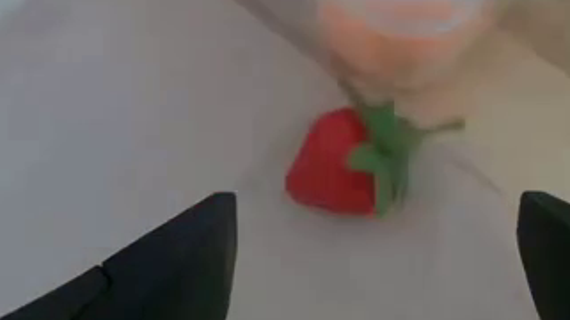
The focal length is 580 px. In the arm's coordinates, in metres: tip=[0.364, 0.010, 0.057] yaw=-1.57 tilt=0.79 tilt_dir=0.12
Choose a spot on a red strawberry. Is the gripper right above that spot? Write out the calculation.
Red strawberry: at (347, 169)
Where the gripper would land: (396, 272)
Error right in the image ≈ -0.012 m
Error up in the image ≈ 0.026 m
Image right, in the arm's axes = (cos(yaw), sin(yaw)) = (cos(-1.57), sin(-1.57)) = (0.001, -1.000)
Image up, in the arm's axes = (-sin(yaw), cos(yaw)) = (1.000, 0.001)
Move = error right · image right + error up · image up = -0.012 · (0.001, -1.000) + 0.026 · (1.000, 0.001) = (0.026, 0.012) m
New position = tip + move = (0.364, 0.010) + (0.026, 0.012) = (0.390, 0.022) m
Distance to move = √(0.026² + 0.012²) = 0.029 m
Lined up (within 0.02 m)? 0.029 ≥ 0.02, so no
